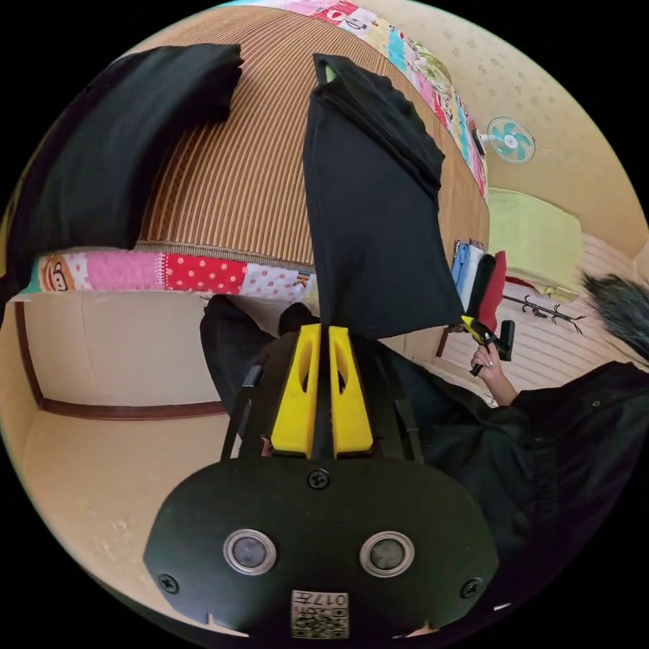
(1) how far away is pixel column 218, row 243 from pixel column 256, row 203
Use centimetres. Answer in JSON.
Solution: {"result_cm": 7.4}
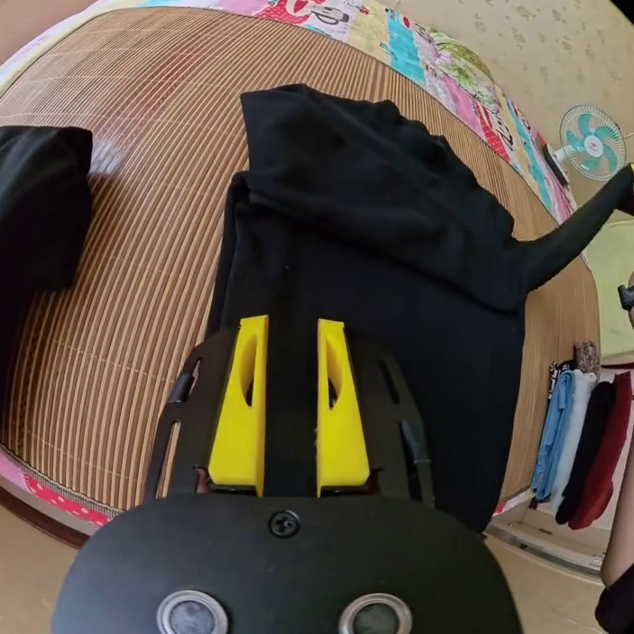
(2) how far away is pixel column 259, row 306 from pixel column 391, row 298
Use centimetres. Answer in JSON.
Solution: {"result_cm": 14.9}
